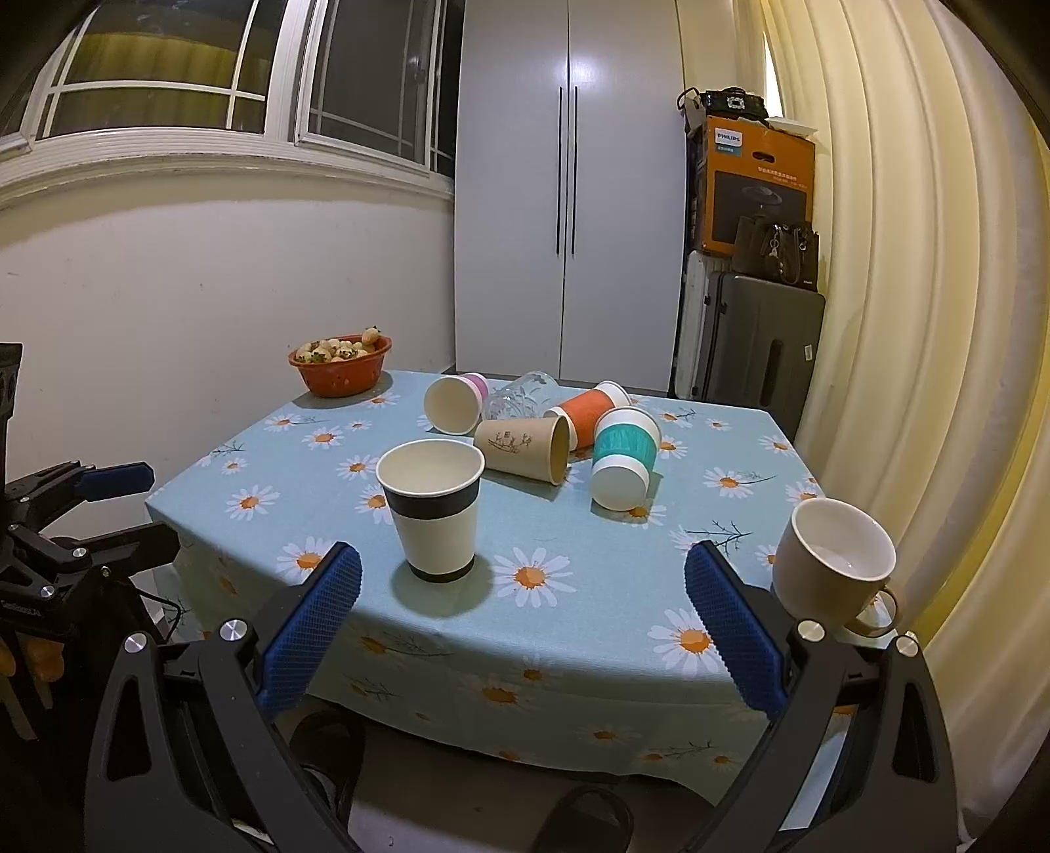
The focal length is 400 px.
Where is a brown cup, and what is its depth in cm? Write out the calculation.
Location: (521, 447)
Opposite edges: (521, 418), (521, 476)
Span in pixels = 476 - 418 = 58 px
Physical span: about 5.7 cm
Distance = focal length * physical span / span in pixels = 400 * 5.7 / 58 = 39.3 cm
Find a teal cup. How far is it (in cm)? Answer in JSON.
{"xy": [621, 459], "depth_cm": 35.3}
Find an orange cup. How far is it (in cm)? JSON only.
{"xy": [590, 409], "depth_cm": 45.9}
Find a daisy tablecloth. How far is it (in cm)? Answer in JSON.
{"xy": [578, 623], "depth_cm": 25.8}
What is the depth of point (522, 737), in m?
0.30
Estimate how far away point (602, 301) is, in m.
1.66
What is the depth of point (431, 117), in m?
1.30
